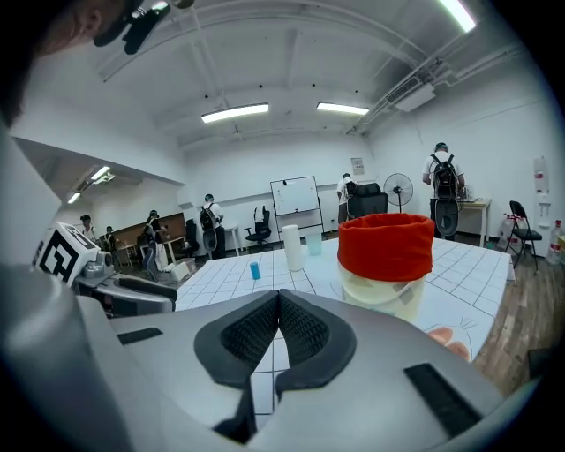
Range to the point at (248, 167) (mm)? 3400 mm
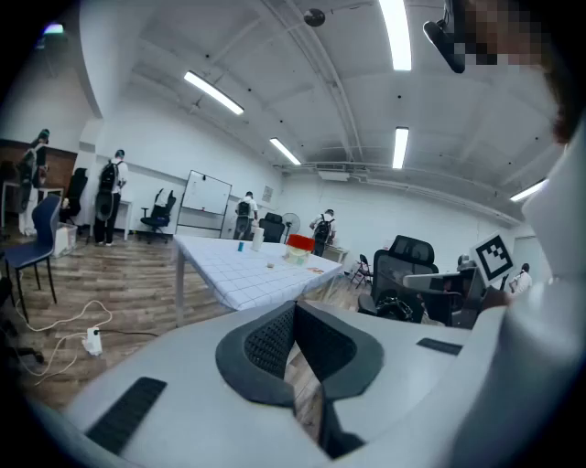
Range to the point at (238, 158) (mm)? 3710 mm
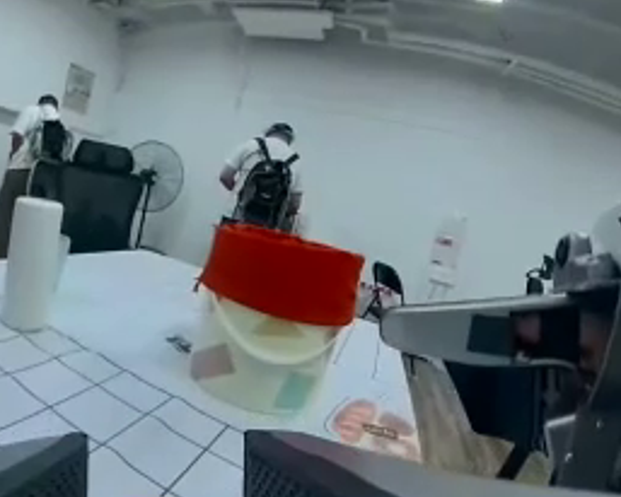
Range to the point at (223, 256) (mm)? 404 mm
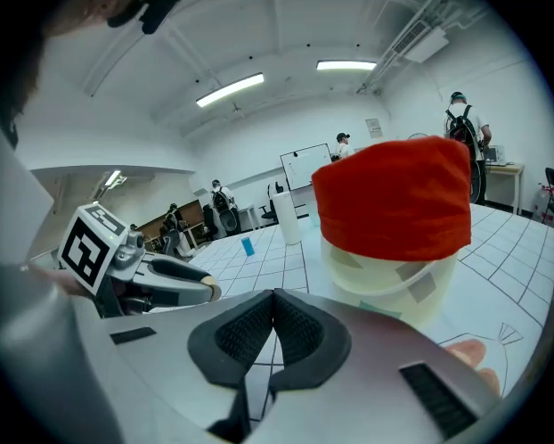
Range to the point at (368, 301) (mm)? 109 mm
